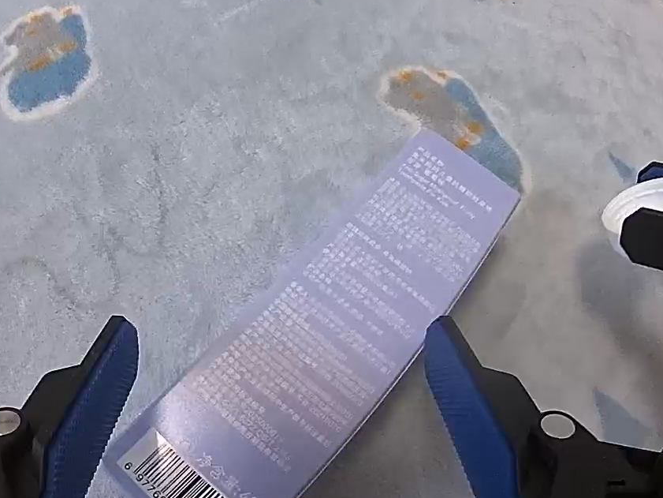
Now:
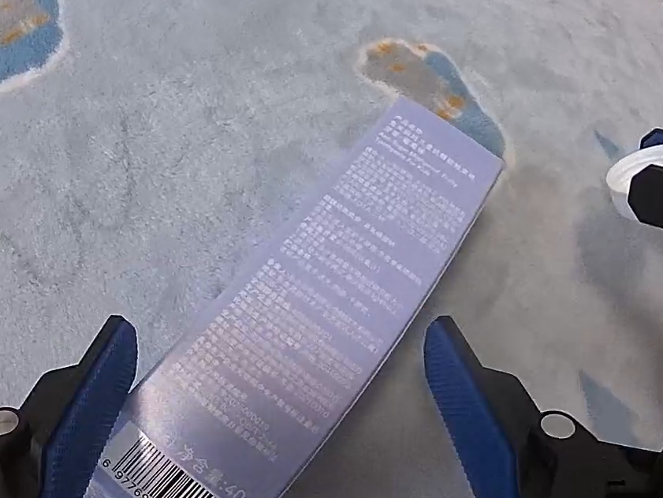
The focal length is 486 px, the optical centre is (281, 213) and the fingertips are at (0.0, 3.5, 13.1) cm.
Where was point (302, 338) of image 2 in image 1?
[319, 358]
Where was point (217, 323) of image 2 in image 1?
[240, 340]
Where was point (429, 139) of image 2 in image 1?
[449, 171]
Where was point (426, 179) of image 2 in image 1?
[445, 210]
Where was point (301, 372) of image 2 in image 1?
[317, 390]
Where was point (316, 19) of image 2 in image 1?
[338, 47]
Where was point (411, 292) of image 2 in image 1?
[425, 318]
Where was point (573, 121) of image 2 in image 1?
[587, 144]
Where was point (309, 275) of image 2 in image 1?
[329, 299]
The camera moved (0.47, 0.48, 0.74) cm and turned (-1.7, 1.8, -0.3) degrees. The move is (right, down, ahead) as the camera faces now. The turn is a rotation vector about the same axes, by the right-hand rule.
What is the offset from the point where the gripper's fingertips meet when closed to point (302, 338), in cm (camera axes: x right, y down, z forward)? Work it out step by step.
In image 1: (319, 358)
Lens distortion: too large to triangulate
Depth by eye ≈ 11.7 cm
Right of the camera = (x - centre x) × depth / focal length = (302 - 281) × 11.7 / 486 = 0.5 cm
Down from the camera = (y - centre y) × depth / focal length = (338 - 213) × 11.7 / 486 = 3.0 cm
From the fingertips = (right, down, depth) - fingertips = (0.5, 3.0, 11.7) - (0.0, 3.5, 13.1) = (0.5, -0.5, -1.4) cm
Between the fingers? yes
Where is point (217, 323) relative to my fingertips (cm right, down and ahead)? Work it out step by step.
In image 1: (240, 340)
Lens distortion: small
Without the rotation = (240, 340) rotated by (1.7, -1.8, 0.3) degrees = (224, 325)
Shift in x = 224 - 217 = 7 px, too small to triangulate
Depth by eye ≈ 11.7 cm
Right of the camera = (x - centre x) × depth / focal length = (217 - 281) × 11.7 / 486 = -1.5 cm
Down from the camera = (y - centre y) × depth / focal length = (323 - 213) × 11.7 / 486 = 2.6 cm
From the fingertips = (right, down, depth) - fingertips = (-1.5, 2.6, 11.7) - (0.0, 3.5, 13.1) = (-1.5, -0.9, -1.4) cm
Between the fingers? maybe
